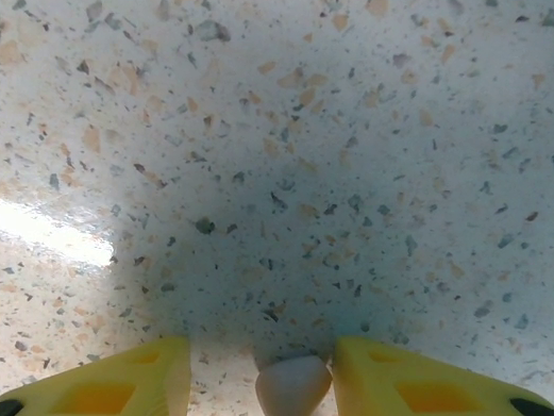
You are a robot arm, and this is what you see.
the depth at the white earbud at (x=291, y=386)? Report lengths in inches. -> Seen from the camera, the white earbud at (x=291, y=386) lies at a depth of 3.5 inches.
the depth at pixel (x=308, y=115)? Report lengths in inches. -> Seen from the camera, pixel (x=308, y=115) lies at a depth of 3.0 inches.
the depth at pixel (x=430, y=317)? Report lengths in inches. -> Seen from the camera, pixel (x=430, y=317) lies at a depth of 3.6 inches.
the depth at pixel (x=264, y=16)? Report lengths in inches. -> Seen from the camera, pixel (x=264, y=16) lies at a depth of 2.8 inches.
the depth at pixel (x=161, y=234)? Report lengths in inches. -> Seen from the camera, pixel (x=161, y=234) lies at a depth of 3.3 inches.
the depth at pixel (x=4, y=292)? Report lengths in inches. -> Seen from the camera, pixel (x=4, y=292) lies at a depth of 3.4 inches.
